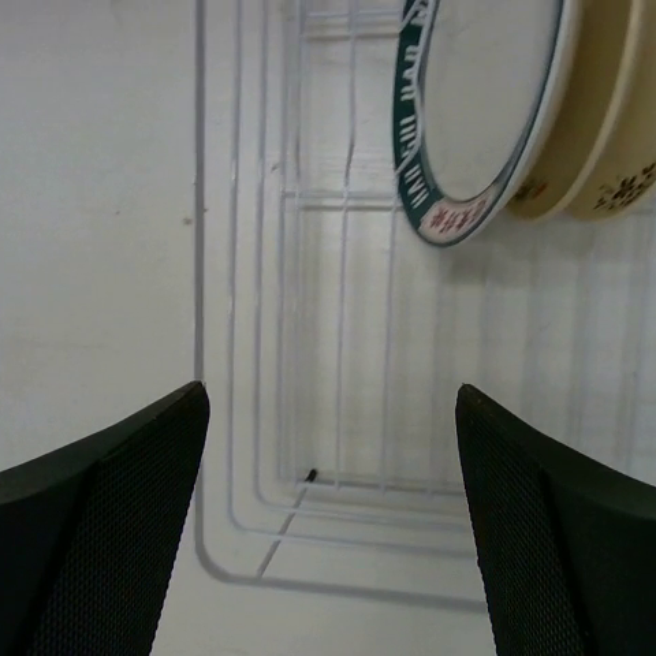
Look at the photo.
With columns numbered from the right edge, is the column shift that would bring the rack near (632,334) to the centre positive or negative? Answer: positive
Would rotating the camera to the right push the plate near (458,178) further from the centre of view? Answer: no
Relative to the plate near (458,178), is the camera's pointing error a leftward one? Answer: yes
